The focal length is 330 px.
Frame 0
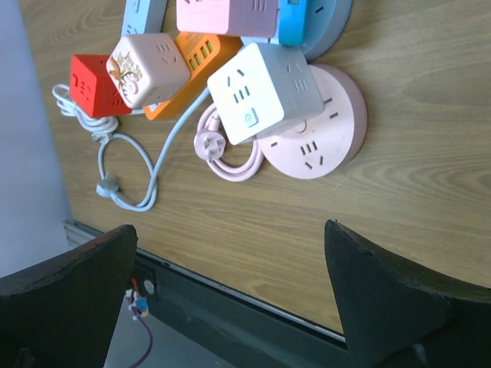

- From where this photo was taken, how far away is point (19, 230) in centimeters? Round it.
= 74
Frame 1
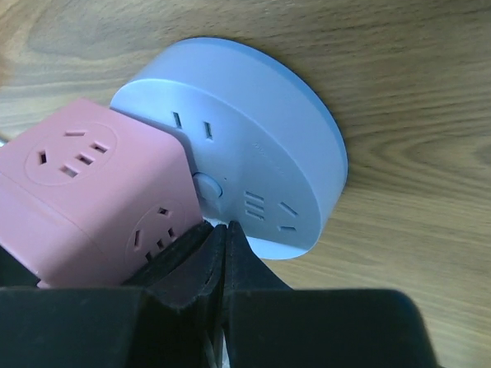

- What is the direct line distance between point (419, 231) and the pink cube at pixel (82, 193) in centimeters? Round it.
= 13
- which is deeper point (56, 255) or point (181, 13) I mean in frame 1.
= point (181, 13)
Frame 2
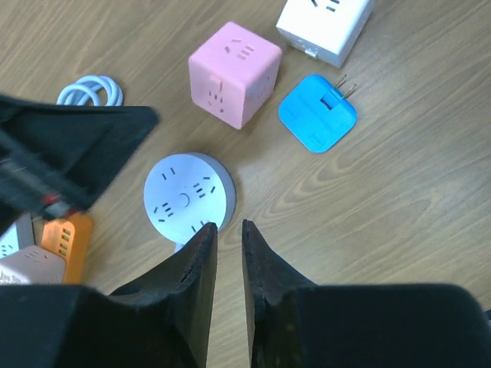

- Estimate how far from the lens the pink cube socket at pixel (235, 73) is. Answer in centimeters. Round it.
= 26
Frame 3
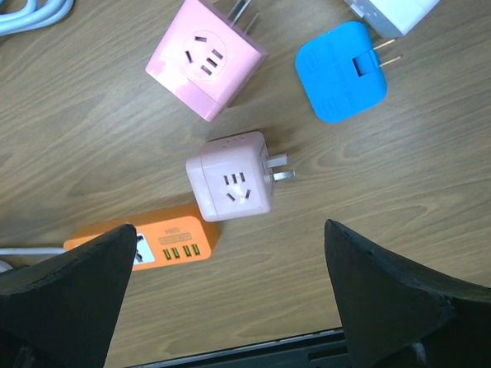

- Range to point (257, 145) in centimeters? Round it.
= 25
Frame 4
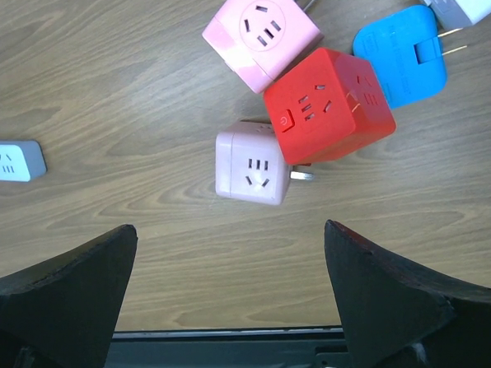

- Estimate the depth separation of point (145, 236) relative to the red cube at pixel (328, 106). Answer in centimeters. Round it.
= 18
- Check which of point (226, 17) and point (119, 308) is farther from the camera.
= point (226, 17)
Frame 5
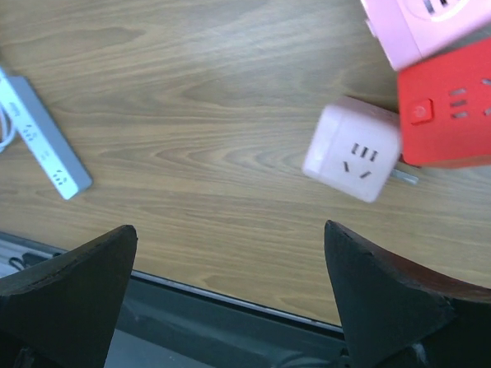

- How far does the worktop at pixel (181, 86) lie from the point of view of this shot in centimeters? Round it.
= 33
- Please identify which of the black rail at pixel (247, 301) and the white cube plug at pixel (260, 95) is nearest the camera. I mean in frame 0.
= white cube plug
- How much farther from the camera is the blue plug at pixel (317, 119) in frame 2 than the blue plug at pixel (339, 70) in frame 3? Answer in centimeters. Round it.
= 7
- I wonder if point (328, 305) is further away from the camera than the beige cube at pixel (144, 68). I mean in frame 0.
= Yes.
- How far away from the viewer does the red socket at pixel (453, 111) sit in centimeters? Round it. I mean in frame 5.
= 17
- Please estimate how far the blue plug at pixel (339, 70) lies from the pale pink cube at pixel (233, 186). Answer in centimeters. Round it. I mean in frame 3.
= 12
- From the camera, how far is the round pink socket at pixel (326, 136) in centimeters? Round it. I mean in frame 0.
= 27
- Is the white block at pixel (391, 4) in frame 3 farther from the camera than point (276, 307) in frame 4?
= No.
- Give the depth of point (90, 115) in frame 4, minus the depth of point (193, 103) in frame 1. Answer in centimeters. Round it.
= 24
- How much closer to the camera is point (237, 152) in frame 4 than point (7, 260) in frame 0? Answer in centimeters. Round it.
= 48
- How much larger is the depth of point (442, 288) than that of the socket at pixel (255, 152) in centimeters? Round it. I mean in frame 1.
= 4
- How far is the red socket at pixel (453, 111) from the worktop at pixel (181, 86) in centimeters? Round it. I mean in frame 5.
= 24
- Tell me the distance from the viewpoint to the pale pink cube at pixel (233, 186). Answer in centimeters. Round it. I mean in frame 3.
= 25
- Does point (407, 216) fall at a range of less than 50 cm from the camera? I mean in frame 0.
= Yes.
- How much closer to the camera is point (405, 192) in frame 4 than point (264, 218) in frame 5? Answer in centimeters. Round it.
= 6
